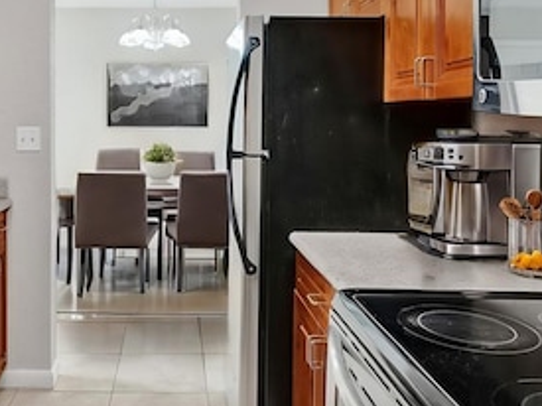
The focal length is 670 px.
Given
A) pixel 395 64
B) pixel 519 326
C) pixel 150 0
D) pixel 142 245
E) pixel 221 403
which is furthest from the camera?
pixel 150 0

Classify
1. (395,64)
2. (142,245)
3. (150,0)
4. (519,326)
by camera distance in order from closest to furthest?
1. (519,326)
2. (395,64)
3. (142,245)
4. (150,0)

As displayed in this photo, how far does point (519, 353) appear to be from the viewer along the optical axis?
130 cm

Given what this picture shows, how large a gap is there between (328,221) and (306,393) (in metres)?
0.55

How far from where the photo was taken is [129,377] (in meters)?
3.26

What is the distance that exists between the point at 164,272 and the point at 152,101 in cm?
201

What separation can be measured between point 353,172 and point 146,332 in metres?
2.04

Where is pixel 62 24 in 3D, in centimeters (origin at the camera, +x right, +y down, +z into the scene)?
(-210, -179, 633)

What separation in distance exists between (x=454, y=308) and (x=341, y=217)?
32.8 inches

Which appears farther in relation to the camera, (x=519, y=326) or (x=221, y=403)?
(x=221, y=403)

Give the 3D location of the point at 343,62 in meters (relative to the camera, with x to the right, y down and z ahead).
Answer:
(0.24, -0.49, 2.30)

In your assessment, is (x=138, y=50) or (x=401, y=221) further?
(x=138, y=50)

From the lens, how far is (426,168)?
2.13m

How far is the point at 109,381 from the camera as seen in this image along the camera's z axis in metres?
3.21

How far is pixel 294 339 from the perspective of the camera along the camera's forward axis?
237cm

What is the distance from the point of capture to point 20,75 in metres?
2.94

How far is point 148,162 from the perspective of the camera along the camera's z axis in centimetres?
549

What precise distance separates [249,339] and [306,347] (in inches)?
13.2

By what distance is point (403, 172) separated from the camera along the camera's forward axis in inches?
92.7

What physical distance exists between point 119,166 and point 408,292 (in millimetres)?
4672

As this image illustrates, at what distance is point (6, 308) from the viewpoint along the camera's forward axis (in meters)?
3.04

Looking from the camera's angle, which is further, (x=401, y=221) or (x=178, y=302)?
(x=178, y=302)

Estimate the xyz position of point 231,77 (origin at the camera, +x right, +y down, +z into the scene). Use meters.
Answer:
(-0.16, -0.51, 2.70)
